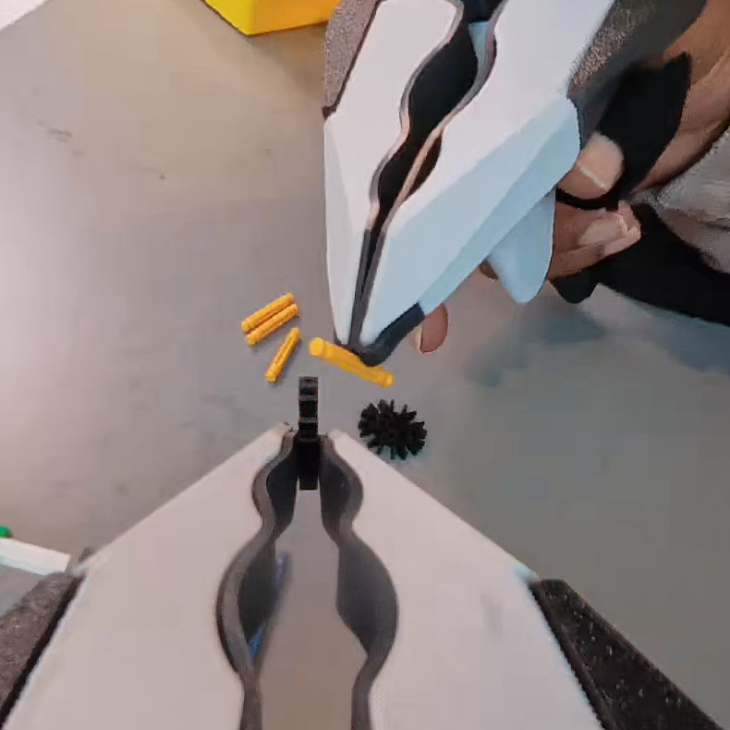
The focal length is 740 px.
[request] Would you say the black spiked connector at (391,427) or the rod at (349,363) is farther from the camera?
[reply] The black spiked connector
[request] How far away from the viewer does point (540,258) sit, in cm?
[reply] 21 cm
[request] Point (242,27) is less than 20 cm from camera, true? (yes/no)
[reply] No
